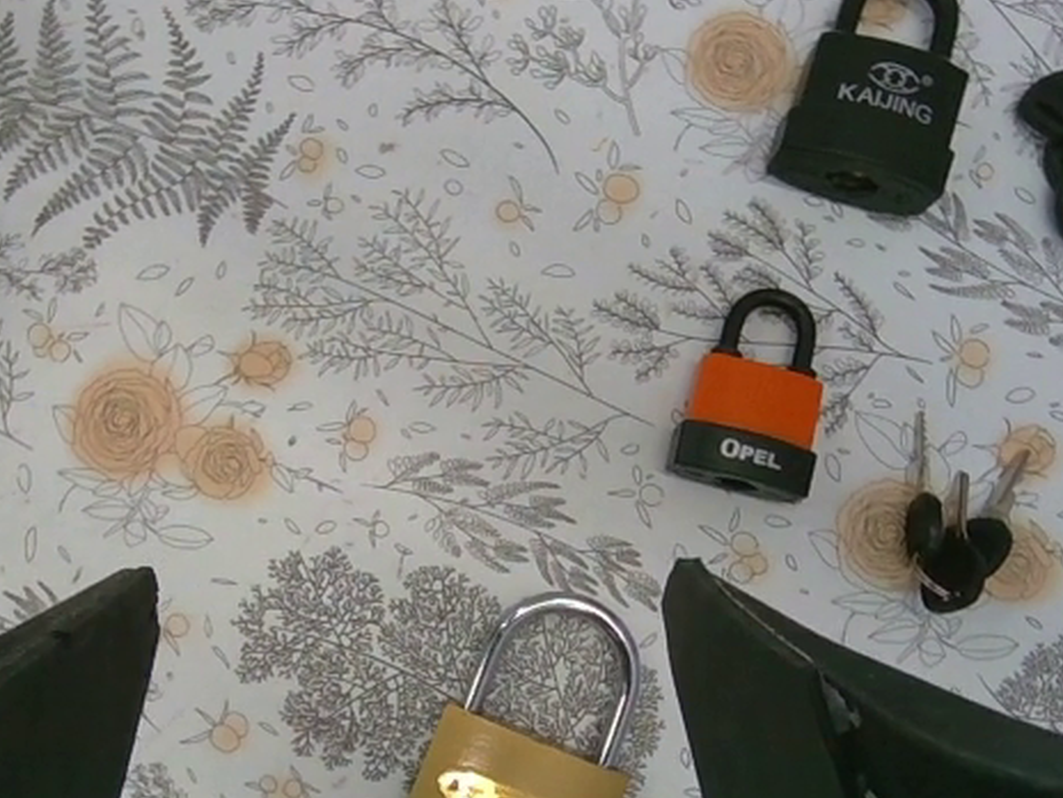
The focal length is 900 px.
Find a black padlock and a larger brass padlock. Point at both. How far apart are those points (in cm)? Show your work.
Black padlock: pixel (869, 85), depth: about 30.2 cm
Larger brass padlock: pixel (516, 796), depth: about 29.8 cm
Gap in the image plane: about 26.7 cm
Depth gap = 30.2 - 29.8 = 0.4 cm
Distance = sqrt(gap in the image plane^2 + depth gap^2) = sqrt(26.7^2 + 0.4^2) = 26.7 cm
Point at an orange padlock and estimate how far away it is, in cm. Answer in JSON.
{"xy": [750, 402], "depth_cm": 29.9}
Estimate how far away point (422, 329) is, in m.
0.331
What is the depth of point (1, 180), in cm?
34.6
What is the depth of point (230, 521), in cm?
32.9
